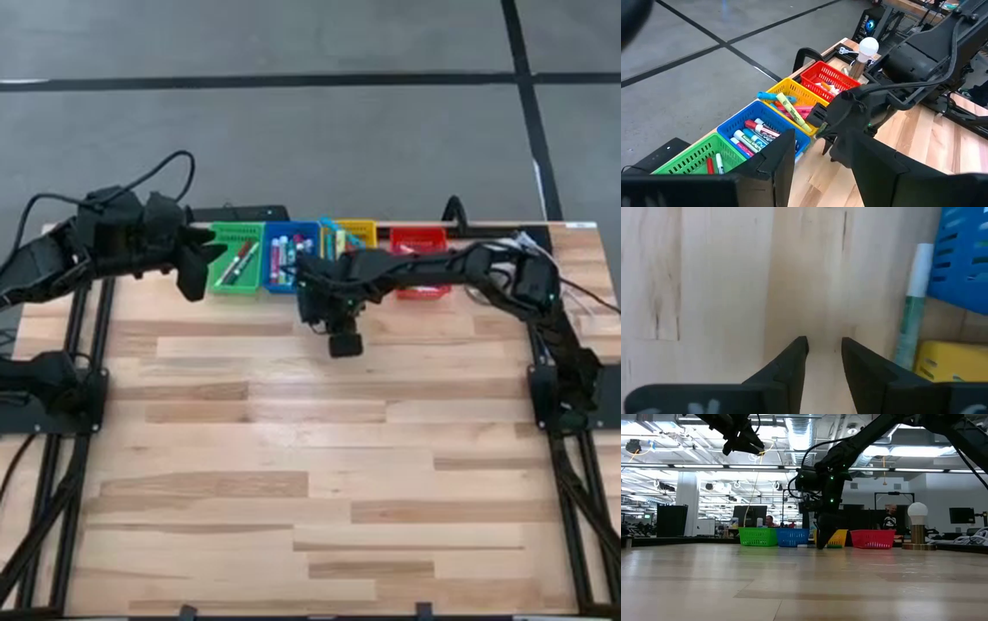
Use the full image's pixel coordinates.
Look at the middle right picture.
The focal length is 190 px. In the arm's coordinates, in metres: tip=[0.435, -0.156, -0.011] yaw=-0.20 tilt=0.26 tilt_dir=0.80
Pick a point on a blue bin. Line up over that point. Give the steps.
Blue bin: at (962, 259)
Where the gripper would land: (823, 343)
Offset right in the image ≈ 0.065 m
Offset up in the image ≈ 0.047 m
Image right, in the arm's axes = (cos(yaw), sin(yaw)) = (cos(-0.20), sin(-0.20)) = (0.980, -0.199)
Image up, in the arm's axes = (-sin(yaw), cos(yaw)) = (0.199, 0.980)
Move = offset right × image right + offset up × image up = 0.065 × (0.980, -0.199) + 0.047 × (0.199, 0.980) = (0.073, 0.033) m
Target = tip + move = (0.435, -0.156) + (0.073, 0.033) = (0.508, -0.123) m
Distance to move = √(0.073² + 0.033²) = 0.080 m
Already lined up (within 0.02 m)? 0.080 ≥ 0.02, so no
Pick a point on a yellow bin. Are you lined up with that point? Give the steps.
Yellow bin: at (941, 362)
Where the gripper would land: (823, 343)
Offset right in the image ≈ 0.060 m
Offset up in the image ≈ -0.006 m
Image right, in the arm's axes = (cos(yaw), sin(yaw)) = (cos(-0.20), sin(-0.20)) = (0.980, -0.199)
Image up, in the arm's axes = (-sin(yaw), cos(yaw)) = (0.199, 0.980)
Move = offset right × image right + offset up × image up = 0.060 × (0.980, -0.199) + (-0.006) × (0.199, 0.980) = (0.058, -0.018) m
Target = tip + move = (0.435, -0.156) + (0.058, -0.018) = (0.493, -0.174) m
Distance to move = √(0.058² + (-0.018)²) = 0.061 m
Lined up (within 0.02 m)? 0.061 ≥ 0.02, so no
